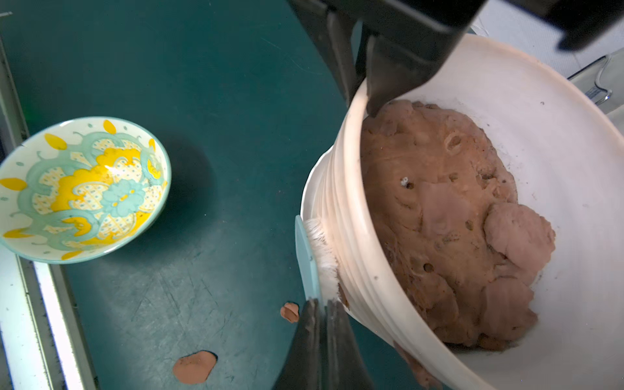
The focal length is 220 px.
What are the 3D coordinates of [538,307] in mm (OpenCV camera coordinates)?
(167, 81, 164)

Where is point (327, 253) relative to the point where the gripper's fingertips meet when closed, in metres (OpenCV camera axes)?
(0.006, -0.022, 0.013)

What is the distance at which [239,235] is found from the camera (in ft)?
0.83

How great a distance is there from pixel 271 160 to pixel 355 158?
0.680 ft

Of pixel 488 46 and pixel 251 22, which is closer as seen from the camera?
pixel 488 46

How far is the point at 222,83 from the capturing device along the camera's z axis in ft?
1.04

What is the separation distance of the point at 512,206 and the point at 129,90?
435mm

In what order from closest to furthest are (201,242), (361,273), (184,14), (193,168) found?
(361,273) < (201,242) < (193,168) < (184,14)

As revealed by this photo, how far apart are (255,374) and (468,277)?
0.681 feet

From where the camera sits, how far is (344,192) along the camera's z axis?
99 millimetres

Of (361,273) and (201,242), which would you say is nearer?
(361,273)

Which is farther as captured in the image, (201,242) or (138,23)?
(138,23)

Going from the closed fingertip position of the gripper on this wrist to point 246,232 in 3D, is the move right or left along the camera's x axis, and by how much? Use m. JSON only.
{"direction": "left", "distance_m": 0.081}

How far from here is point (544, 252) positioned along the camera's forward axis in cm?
16.1

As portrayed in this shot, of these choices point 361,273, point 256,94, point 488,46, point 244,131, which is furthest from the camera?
point 256,94

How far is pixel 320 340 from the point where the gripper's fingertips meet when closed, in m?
0.02

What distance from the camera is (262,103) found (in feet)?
1.04

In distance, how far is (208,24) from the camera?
0.35 metres

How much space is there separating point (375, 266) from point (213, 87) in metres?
0.33

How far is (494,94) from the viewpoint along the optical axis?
0.18 m

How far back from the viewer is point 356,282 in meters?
0.10

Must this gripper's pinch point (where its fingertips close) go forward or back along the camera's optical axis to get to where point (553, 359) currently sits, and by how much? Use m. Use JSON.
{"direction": "forward", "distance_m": 0.038}

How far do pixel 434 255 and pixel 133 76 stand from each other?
40.6 centimetres

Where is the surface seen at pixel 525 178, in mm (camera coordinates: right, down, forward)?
(182, -10, 190)

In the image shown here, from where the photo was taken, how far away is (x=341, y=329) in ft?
0.23

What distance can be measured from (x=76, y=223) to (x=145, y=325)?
11.4cm

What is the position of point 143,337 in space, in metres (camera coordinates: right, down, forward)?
(-0.164, 0.130, 0.209)
